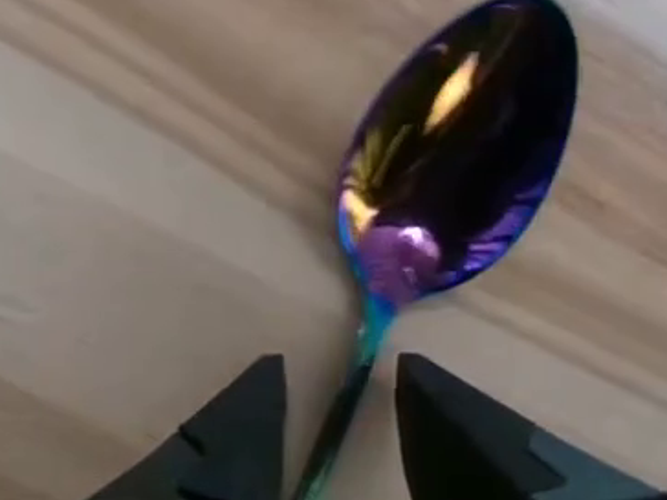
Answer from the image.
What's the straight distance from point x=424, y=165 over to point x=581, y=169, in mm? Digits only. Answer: 39
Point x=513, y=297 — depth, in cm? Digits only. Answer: 12.0
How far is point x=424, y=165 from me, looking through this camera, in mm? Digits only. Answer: 103
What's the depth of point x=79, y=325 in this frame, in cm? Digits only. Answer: 10.3
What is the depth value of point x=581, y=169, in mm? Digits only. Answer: 123
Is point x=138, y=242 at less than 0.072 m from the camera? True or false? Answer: false
